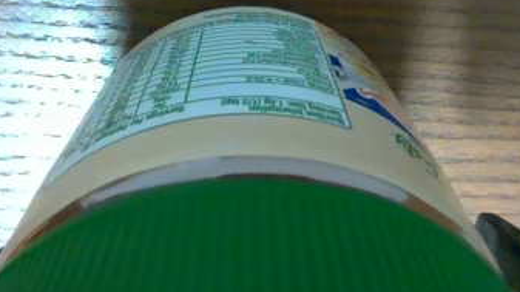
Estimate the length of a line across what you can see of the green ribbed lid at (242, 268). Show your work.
True size ≈ 5.1 cm
Opposite edges: (3, 269), (489, 267)
Size in pixels = √((489 − 3)² + (269 − 267)²) = 486 px
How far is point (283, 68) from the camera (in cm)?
7.2
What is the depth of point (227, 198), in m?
0.049
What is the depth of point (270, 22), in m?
0.092
